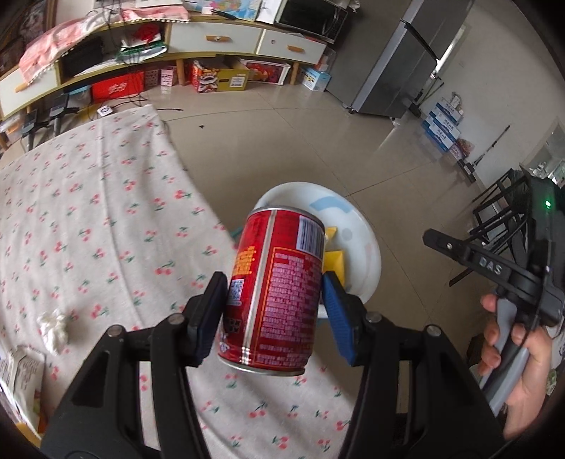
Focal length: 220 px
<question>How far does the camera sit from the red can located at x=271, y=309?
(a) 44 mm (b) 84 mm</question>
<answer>(b)</answer>
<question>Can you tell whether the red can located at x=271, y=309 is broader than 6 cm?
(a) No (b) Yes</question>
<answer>(a)</answer>
